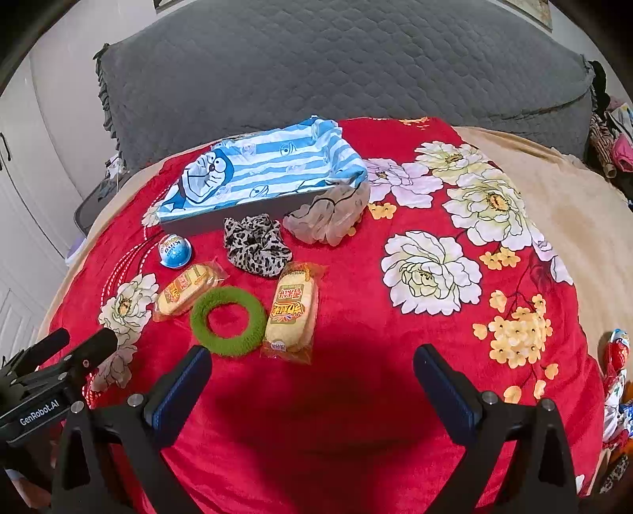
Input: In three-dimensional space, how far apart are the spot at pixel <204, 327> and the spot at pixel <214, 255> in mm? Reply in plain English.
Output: The segment joining the spot at pixel <204, 327> and the spot at pixel <214, 255> has a length of 121 millimeters.
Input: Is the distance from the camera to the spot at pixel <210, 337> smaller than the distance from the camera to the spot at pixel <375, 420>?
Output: No.
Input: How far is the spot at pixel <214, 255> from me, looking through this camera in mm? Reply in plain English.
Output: The depth of the spot at pixel <214, 255> is 309 millimeters.
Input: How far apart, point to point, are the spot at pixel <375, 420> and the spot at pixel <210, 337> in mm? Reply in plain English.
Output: The spot at pixel <375, 420> and the spot at pixel <210, 337> are 166 millimeters apart.
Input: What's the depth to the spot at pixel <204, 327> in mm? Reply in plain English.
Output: Looking through the camera, the spot at pixel <204, 327> is about 222 millimeters away.
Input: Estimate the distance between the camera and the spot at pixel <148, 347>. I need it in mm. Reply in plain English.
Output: The distance between the lens and the spot at pixel <148, 347> is 231 millimeters.
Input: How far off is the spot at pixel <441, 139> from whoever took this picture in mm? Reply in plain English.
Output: The spot at pixel <441, 139> is at a depth of 399 millimeters.
